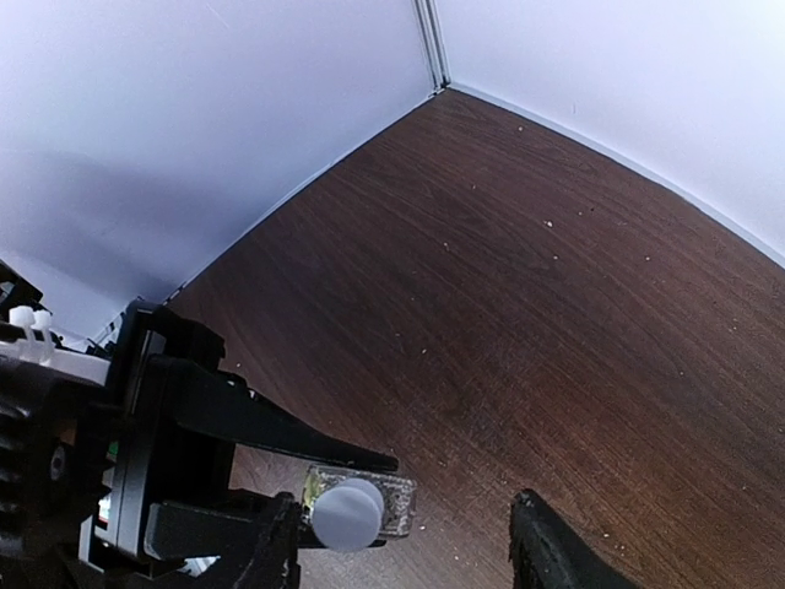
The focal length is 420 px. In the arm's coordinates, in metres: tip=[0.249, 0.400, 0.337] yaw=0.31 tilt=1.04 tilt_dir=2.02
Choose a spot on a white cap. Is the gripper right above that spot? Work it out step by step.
White cap: at (347, 514)
Spot straight below the gripper: (404, 514)
Error right in the image ≈ -0.009 m
Error up in the image ≈ 0.000 m
Image right, in the arm's axes = (cos(yaw), sin(yaw)) = (cos(0.31), sin(0.31)) = (0.952, 0.305)
Image up, in the arm's axes = (-sin(yaw), cos(yaw)) = (-0.305, 0.952)
Move = error right × image right + error up × image up = -0.009 × (0.952, 0.305) + 0.000 × (-0.305, 0.952) = (-0.009, -0.003) m
New position = tip + move = (0.249, 0.400) + (-0.009, -0.003) = (0.240, 0.397) m
Length of the move = √((-0.009)² + (-0.003)²) = 0.009 m
Lined up (within 0.02 m)? 0.009 < 0.02, so yes
